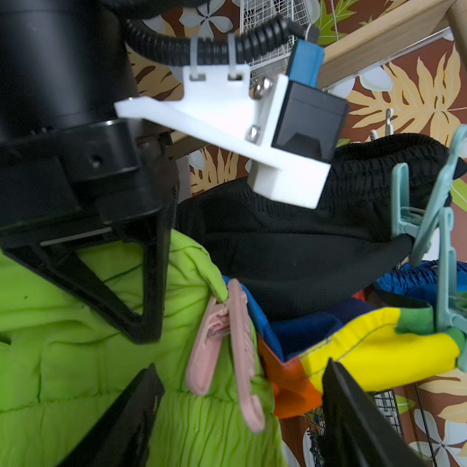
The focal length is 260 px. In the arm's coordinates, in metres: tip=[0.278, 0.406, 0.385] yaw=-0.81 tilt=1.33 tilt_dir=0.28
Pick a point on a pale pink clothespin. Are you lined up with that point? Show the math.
Pale pink clothespin: at (244, 347)
Going straight down, the gripper lands at: (197, 386)
Gap right in the image ≈ 0.003 m
Gap up in the image ≈ 0.011 m
Image right, in the arm's axes = (cos(yaw), sin(yaw)) = (cos(-0.81), sin(-0.81)) = (0.689, -0.724)
Image up, in the arm's axes = (-sin(yaw), cos(yaw)) = (0.724, 0.689)
Move = gap right × image right + gap up × image up = 0.003 × (0.689, -0.724) + 0.011 × (0.724, 0.689) = (0.010, 0.005) m
Goal = tip + move = (0.278, 0.406) + (0.010, 0.005) = (0.288, 0.411) m
Distance to move = √(0.010² + 0.005²) = 0.011 m
Lined up (within 0.02 m)? 0.011 < 0.02, so yes
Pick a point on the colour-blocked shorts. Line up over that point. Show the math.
Colour-blocked shorts: at (380, 343)
Going straight down, the gripper lands at: (197, 386)
Gap right in the image ≈ 0.057 m
Gap up in the image ≈ 0.019 m
Image right, in the arm's axes = (cos(yaw), sin(yaw)) = (cos(-0.81), sin(-0.81)) = (0.689, -0.724)
Image up, in the arm's axes = (-sin(yaw), cos(yaw)) = (0.724, 0.689)
Move = gap right × image right + gap up × image up = 0.057 × (0.689, -0.724) + 0.019 × (0.724, 0.689) = (0.053, -0.028) m
Goal = tip + move = (0.278, 0.406) + (0.053, -0.028) = (0.331, 0.378) m
Distance to move = √(0.053² + (-0.028)²) = 0.060 m
Already lined up (within 0.02 m)? 0.060 ≥ 0.02, so no
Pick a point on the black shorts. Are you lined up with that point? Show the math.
Black shorts: at (287, 242)
Going straight down, the gripper lands at: (197, 386)
Gap right in the image ≈ 0.080 m
Gap up in the image ≈ 0.099 m
Image right, in the arm's axes = (cos(yaw), sin(yaw)) = (cos(-0.81), sin(-0.81)) = (0.689, -0.724)
Image up, in the arm's axes = (-sin(yaw), cos(yaw)) = (0.724, 0.689)
Move = gap right × image right + gap up × image up = 0.080 × (0.689, -0.724) + 0.099 × (0.724, 0.689) = (0.127, 0.010) m
Goal = tip + move = (0.278, 0.406) + (0.127, 0.010) = (0.405, 0.416) m
Distance to move = √(0.127² + 0.010²) = 0.127 m
Lined up (within 0.02 m)? 0.127 ≥ 0.02, so no
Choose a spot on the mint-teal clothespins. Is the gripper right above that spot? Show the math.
Mint-teal clothespins: at (439, 193)
Going straight down, the gripper lands at: (197, 386)
Gap right in the image ≈ 0.052 m
Gap up in the image ≈ 0.087 m
Image right, in the arm's axes = (cos(yaw), sin(yaw)) = (cos(-0.81), sin(-0.81)) = (0.689, -0.724)
Image up, in the arm's axes = (-sin(yaw), cos(yaw)) = (0.724, 0.689)
Move = gap right × image right + gap up × image up = 0.052 × (0.689, -0.724) + 0.087 × (0.724, 0.689) = (0.099, 0.022) m
Goal = tip + move = (0.278, 0.406) + (0.099, 0.022) = (0.377, 0.428) m
Distance to move = √(0.099² + 0.022²) = 0.101 m
Lined up (within 0.02 m)? 0.101 ≥ 0.02, so no
